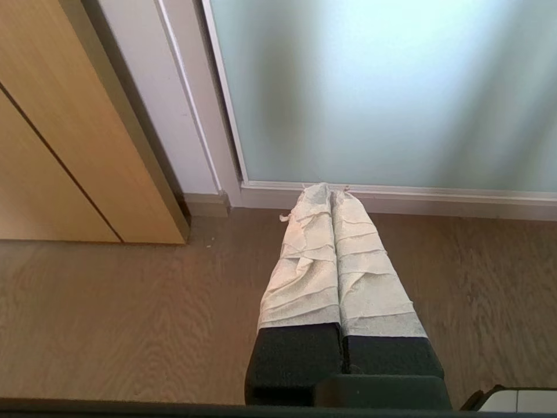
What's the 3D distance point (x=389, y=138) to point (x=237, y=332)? 51 cm.
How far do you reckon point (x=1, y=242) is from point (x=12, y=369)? 34 cm.
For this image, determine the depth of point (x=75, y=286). 88 cm.
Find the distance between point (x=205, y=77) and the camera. 66 cm.
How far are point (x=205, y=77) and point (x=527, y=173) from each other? 71 cm.
